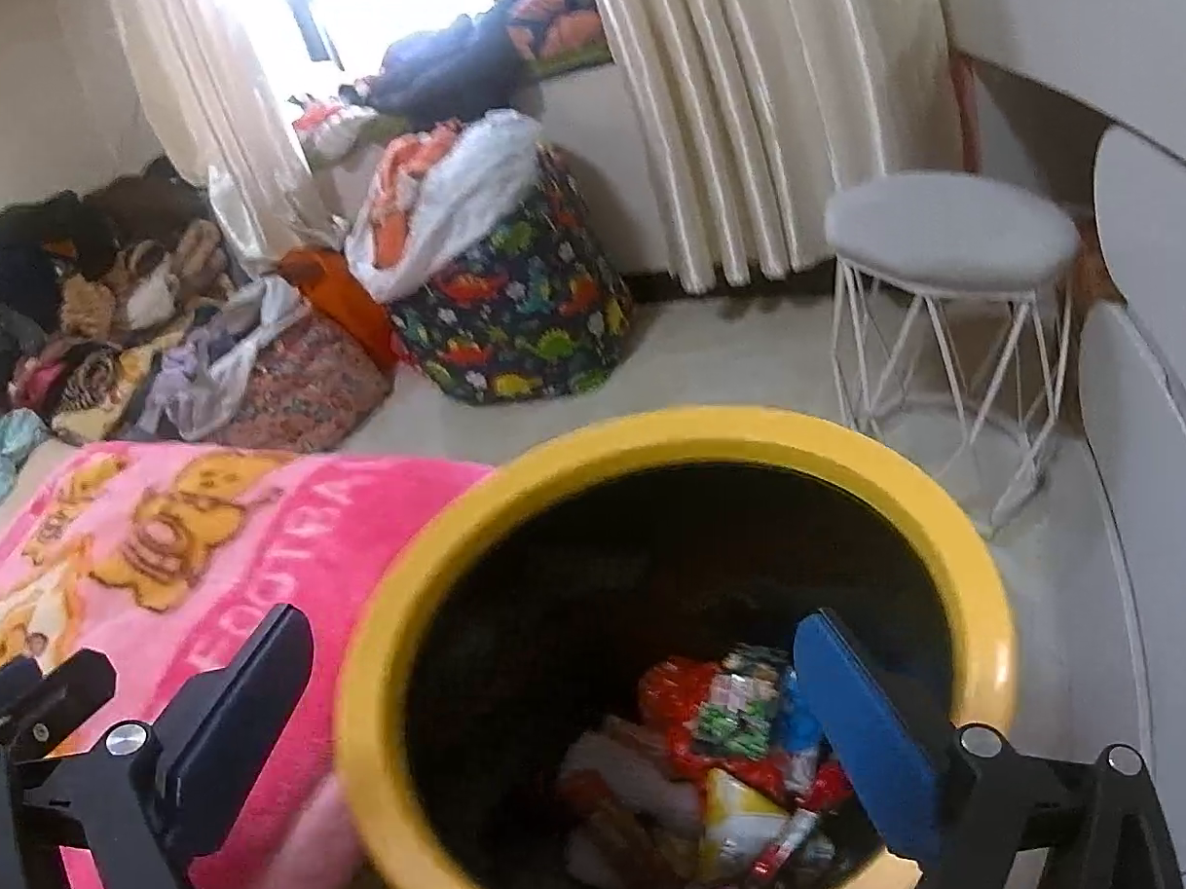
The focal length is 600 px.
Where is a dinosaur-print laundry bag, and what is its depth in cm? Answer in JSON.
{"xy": [528, 316], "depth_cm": 119.4}
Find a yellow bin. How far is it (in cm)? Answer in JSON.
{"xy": [517, 624], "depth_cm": 32.2}
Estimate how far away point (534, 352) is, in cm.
124.8
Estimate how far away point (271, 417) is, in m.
1.36
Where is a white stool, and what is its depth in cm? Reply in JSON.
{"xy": [945, 238], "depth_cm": 54.3}
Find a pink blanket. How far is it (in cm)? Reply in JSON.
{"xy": [155, 554], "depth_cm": 41.2}
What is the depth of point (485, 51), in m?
1.18
